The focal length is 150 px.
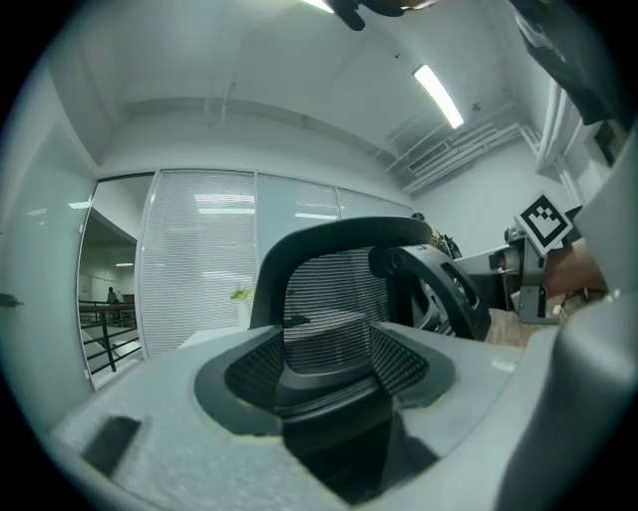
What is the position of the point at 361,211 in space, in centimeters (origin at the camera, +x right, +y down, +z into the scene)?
(58.6, -63.8, 215.3)

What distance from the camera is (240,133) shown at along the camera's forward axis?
1.49 metres

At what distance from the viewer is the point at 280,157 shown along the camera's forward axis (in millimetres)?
1692

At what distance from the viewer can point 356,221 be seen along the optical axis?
0.13m

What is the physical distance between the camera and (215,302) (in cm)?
107.9

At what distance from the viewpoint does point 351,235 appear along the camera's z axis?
13.1cm

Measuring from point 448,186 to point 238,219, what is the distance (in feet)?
13.18

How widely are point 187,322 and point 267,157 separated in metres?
1.93

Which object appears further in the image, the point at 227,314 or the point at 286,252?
the point at 227,314

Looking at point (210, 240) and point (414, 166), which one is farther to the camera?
point (414, 166)

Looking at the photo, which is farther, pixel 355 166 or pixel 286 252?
pixel 355 166

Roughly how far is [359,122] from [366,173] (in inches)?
34.77

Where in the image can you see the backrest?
(329, 279)

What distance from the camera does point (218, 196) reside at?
49.79 inches

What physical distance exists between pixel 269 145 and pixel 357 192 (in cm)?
142.6

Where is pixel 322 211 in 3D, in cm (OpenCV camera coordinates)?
(0.6, -52.8, 180.8)

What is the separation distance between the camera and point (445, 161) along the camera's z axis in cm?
211.0

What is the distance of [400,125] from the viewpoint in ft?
6.47
